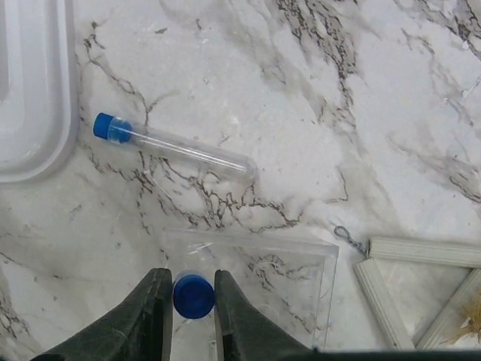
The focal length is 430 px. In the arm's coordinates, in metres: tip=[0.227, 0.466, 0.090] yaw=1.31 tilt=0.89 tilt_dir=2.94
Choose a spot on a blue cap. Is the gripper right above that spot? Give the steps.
Blue cap: at (191, 286)
Spot straight below the gripper: (192, 279)
Offset right in the picture ≈ 0.001 m
Offset up in the picture ≈ -0.002 m
Picture right, in the arm's axes = (cos(yaw), sin(yaw)) = (cos(1.31), sin(1.31)) = (0.258, 0.966)
Picture up, in the arm's axes = (-sin(yaw), cos(yaw)) = (-0.966, 0.258)
Move = offset right · picture right + offset up · picture up = 0.001 · (0.258, 0.966) + (-0.002) · (-0.966, 0.258) = (0.002, 0.000) m
Target = tip + move = (0.227, 0.466) + (0.002, 0.000) = (0.229, 0.466) m
Distance to move = √(0.002² + 0.000²) = 0.002 m
Lined up (within 0.02 m)? 0.002 < 0.02, so yes
